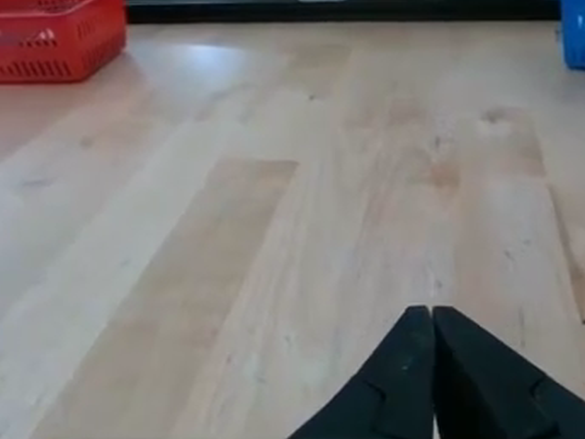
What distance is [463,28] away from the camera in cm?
50.8

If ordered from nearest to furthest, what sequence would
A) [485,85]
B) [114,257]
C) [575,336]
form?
1. [575,336]
2. [114,257]
3. [485,85]

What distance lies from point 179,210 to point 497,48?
31.2cm

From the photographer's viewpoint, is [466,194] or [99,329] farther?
[466,194]

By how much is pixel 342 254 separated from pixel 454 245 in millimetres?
52

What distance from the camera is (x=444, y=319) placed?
0.311 feet

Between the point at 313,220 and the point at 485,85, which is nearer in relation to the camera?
the point at 313,220

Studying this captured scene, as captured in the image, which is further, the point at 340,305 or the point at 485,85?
the point at 485,85

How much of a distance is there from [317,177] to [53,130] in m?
0.203

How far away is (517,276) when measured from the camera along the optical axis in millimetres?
224

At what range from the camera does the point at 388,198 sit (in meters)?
0.285

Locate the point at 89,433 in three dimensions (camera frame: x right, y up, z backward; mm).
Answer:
(-67, -71, -193)

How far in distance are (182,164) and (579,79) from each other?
0.950 feet

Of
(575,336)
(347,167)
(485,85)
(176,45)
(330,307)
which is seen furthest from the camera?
(176,45)

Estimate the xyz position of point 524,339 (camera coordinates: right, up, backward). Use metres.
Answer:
(0.087, -0.045, -0.196)

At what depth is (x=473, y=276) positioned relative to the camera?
0.228 metres

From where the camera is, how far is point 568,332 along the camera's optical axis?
19.4 centimetres

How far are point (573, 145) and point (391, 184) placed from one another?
0.116 m

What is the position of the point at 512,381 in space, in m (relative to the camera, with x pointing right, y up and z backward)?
(0.029, -0.021, -0.068)

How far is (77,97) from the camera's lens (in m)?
0.455

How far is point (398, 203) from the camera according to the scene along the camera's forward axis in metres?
0.281

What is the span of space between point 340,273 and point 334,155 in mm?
108

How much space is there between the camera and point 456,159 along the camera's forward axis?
0.310 meters
